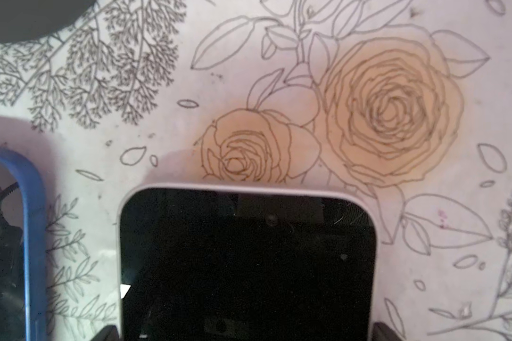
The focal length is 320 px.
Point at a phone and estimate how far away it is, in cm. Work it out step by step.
Location: (247, 266)
Edge pixels: (122, 319), (369, 319)
Span in pixels = 369 - 122 = 247 px
Real span ≈ 7.0 cm
Depth = focal length · real span / span in pixels = 320 · 7.0 / 247 = 9.1 cm
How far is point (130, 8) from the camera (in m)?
0.089
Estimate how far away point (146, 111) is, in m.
0.093
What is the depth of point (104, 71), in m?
0.092
